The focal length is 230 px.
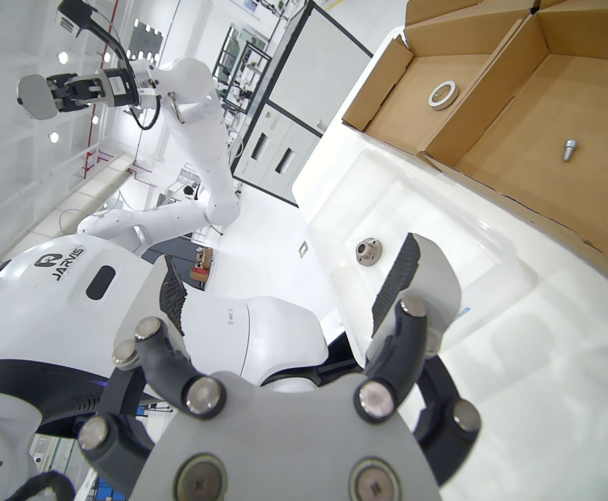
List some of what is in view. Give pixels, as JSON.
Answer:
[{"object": "cap-head bolt", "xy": [567, 149]}]

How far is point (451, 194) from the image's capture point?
1.102 ft

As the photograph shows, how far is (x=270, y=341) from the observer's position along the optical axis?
17.35 inches

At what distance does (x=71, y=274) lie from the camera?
0.319 m

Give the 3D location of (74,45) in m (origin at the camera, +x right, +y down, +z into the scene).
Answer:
(-3.941, -3.538, 3.768)

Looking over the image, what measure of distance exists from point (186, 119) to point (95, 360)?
0.427m

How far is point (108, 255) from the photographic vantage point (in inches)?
15.21

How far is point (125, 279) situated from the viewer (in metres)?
0.383

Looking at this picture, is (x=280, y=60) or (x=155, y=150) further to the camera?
(x=155, y=150)

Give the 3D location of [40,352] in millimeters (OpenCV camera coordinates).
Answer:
(-317, 144, 266)

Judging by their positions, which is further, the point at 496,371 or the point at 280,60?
the point at 280,60

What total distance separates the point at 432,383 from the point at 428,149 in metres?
0.341

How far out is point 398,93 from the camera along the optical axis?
1.716 feet

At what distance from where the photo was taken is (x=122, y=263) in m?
0.398

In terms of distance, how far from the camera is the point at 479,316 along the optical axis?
0.254 meters

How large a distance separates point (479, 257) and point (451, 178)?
0.136m

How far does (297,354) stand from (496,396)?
12.70 inches

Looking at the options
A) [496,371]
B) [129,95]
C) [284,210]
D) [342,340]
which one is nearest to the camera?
[496,371]
